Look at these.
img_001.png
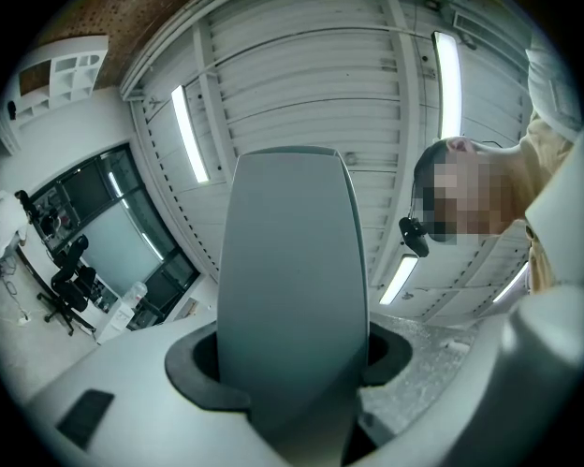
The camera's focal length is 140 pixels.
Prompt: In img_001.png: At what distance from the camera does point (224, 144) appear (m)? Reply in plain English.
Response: Looks like 1.49 meters.

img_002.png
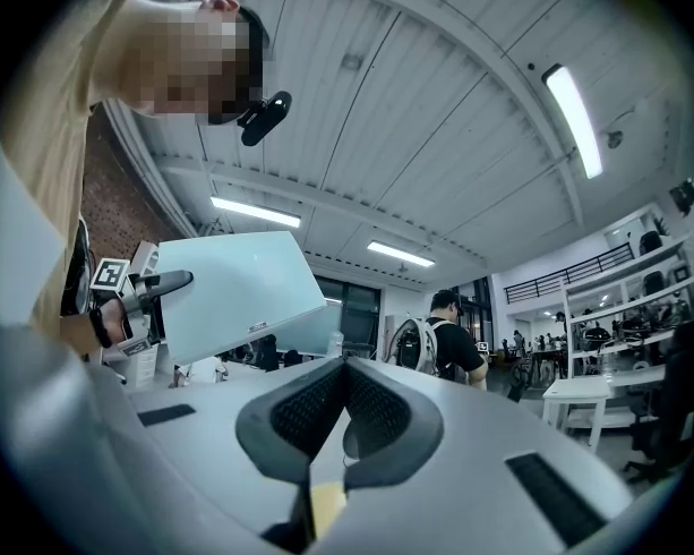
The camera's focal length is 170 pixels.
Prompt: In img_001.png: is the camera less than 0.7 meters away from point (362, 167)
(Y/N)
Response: N

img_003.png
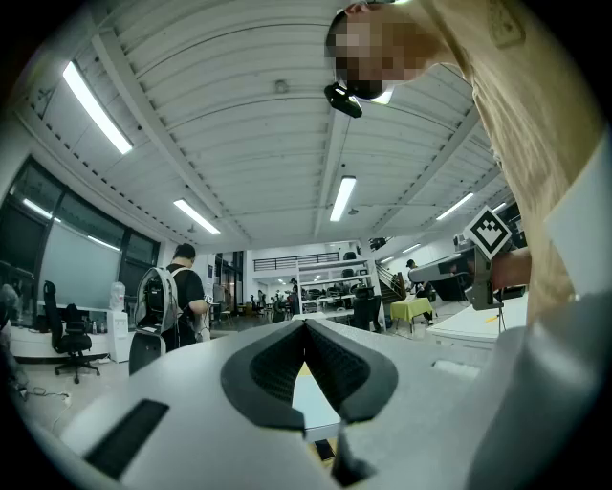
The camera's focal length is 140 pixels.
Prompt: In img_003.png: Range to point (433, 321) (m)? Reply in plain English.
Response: Estimated at 2.87 meters.

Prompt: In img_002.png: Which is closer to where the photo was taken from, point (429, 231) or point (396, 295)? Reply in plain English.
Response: Point (429, 231) is in front.

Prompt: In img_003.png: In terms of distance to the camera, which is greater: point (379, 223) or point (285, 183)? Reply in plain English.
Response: Point (379, 223) is the more distant one.

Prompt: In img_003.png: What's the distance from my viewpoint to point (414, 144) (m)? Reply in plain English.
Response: Around 1.66 meters.

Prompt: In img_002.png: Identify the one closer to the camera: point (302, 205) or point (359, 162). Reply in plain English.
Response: Point (359, 162), by the look of it.

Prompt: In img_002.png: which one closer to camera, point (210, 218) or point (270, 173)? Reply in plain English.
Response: Point (270, 173) is nearer the lens.

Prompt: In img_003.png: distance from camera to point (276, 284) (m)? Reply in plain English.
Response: Roughly 5.78 meters.

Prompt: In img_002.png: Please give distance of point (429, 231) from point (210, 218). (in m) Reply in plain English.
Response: It's about 4.12 meters.

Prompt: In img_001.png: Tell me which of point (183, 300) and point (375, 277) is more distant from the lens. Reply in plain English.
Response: Point (183, 300).

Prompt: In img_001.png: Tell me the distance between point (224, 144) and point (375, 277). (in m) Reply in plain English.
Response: 2.88 meters

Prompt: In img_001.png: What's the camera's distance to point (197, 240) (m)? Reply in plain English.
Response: Around 3.19 meters.

